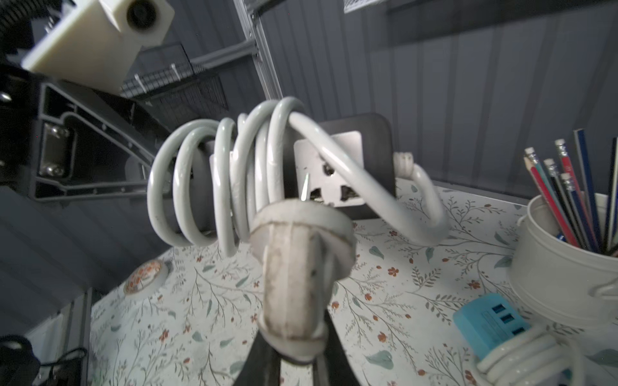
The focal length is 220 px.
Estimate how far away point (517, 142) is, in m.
0.378
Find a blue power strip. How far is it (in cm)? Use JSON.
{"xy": [488, 322], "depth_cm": 22.2}
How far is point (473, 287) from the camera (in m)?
0.308
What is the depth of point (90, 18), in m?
0.123
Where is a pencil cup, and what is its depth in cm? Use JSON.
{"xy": [546, 270], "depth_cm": 23.6}
